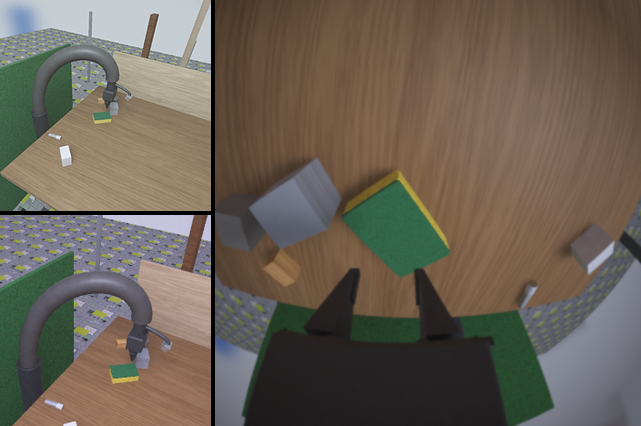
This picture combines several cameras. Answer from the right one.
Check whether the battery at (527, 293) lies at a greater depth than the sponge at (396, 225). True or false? True.
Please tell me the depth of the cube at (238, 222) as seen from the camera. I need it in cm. 14.0 cm.
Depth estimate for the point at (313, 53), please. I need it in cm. 12.0 cm.
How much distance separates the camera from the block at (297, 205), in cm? 13.6 cm.
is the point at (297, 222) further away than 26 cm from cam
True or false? False.
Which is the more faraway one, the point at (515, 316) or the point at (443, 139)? The point at (515, 316).
